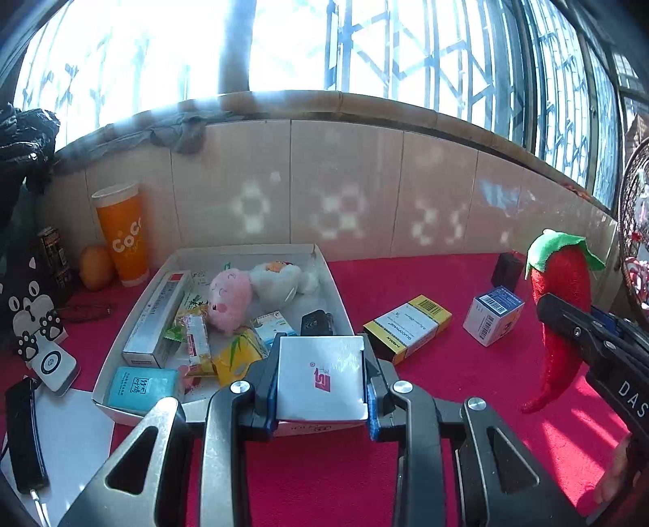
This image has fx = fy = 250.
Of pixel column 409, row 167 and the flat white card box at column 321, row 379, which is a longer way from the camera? Pixel column 409, row 167, I'd say.
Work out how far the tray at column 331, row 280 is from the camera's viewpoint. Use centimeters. Roughly 32.8 centimeters from the viewpoint.
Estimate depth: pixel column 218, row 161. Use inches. Close to 13.5 inches.
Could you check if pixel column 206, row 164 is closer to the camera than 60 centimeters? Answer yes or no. Yes
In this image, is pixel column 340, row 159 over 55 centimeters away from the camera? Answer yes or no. No
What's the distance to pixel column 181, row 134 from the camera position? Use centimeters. Its depth is about 29.3 centimeters.
